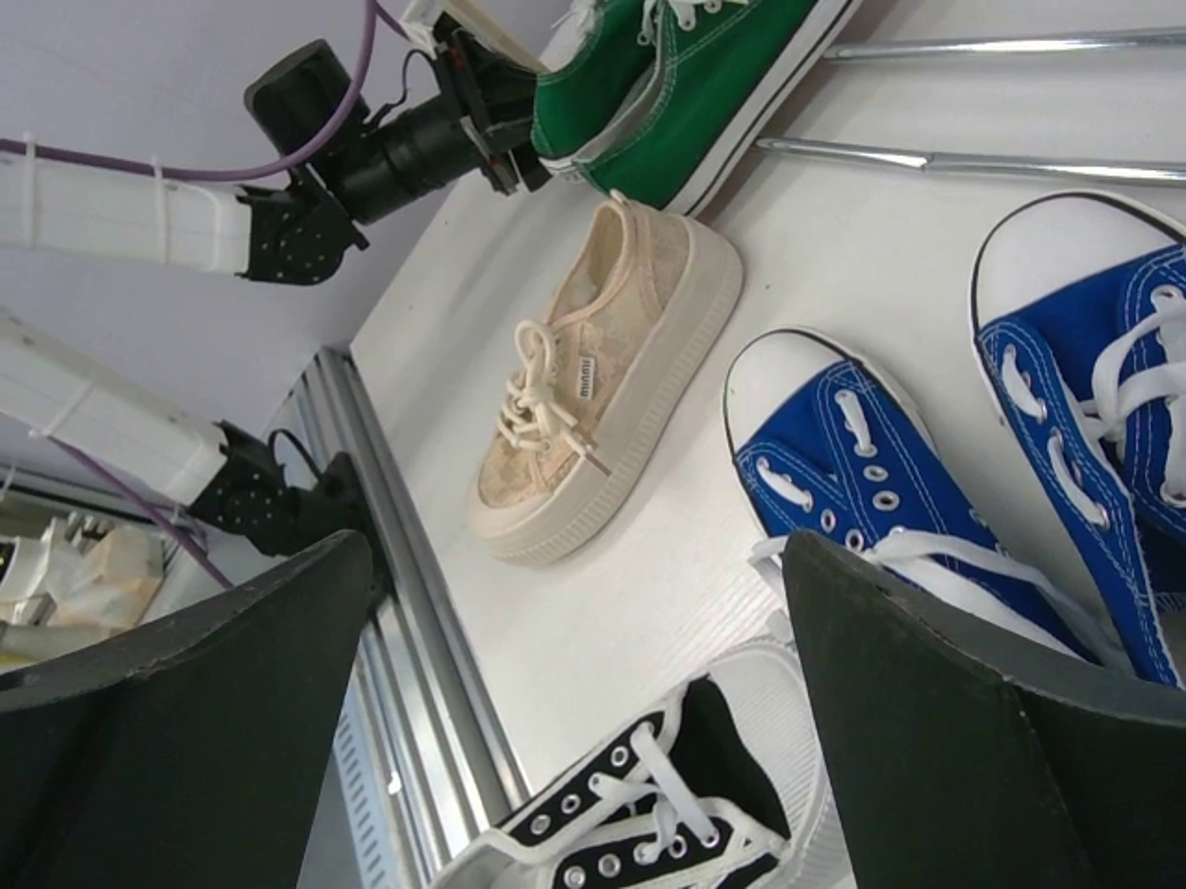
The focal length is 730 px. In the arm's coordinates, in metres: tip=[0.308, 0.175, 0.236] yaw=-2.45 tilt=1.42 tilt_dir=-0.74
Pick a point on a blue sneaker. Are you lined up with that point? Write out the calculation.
Blue sneaker: pixel (1081, 276)
Going straight down, the gripper lands at: (931, 692)
Gap right in the image ≈ 0.100 m
Gap up in the image ≈ 0.134 m
Image right, in the arm's axes = (cos(yaw), sin(yaw)) = (cos(-2.45), sin(-2.45)) = (-0.770, -0.638)
Image up, in the arm's axes = (-sin(yaw), cos(yaw)) = (0.638, -0.770)
Move = gap right × image right + gap up × image up = 0.100 × (-0.770, -0.638) + 0.134 × (0.638, -0.770) = (0.008, -0.167) m
Goal = tip + move = (0.308, 0.175) + (0.008, -0.167) = (0.316, 0.008) m
Distance to move = √(0.008² + (-0.167)²) = 0.167 m
Lined up (within 0.02 m)? 0.167 ≥ 0.02, so no
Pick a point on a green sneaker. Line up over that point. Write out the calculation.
Green sneaker: pixel (731, 60)
Going straight down, the gripper lands at: (931, 692)
Gap right in the image ≈ -0.013 m
Gap up in the image ≈ 0.338 m
Image right, in the arm's axes = (cos(yaw), sin(yaw)) = (cos(-2.45), sin(-2.45)) = (-0.770, -0.638)
Image up, in the arm's axes = (-sin(yaw), cos(yaw)) = (0.638, -0.770)
Move = gap right × image right + gap up × image up = -0.013 × (-0.770, -0.638) + 0.338 × (0.638, -0.770) = (0.226, -0.252) m
Goal = tip + move = (0.308, 0.175) + (0.226, -0.252) = (0.534, -0.077) m
Distance to move = √(0.226² + (-0.252)²) = 0.338 m
Lined up to begin with (within 0.02 m)? 0.338 ≥ 0.02, so no
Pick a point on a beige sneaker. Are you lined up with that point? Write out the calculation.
Beige sneaker: pixel (636, 315)
Going straight down, the gripper lands at: (931, 692)
Gap right in the image ≈ -0.100 m
Gap up in the image ≈ 0.211 m
Image right, in the arm's axes = (cos(yaw), sin(yaw)) = (cos(-2.45), sin(-2.45)) = (-0.770, -0.638)
Image up, in the arm's axes = (-sin(yaw), cos(yaw)) = (0.638, -0.770)
Move = gap right × image right + gap up × image up = -0.100 × (-0.770, -0.638) + 0.211 × (0.638, -0.770) = (0.212, -0.099) m
Goal = tip + move = (0.308, 0.175) + (0.212, -0.099) = (0.520, 0.076) m
Distance to move = √(0.212² + (-0.099)²) = 0.234 m
Lined up (within 0.02 m)? 0.234 ≥ 0.02, so no
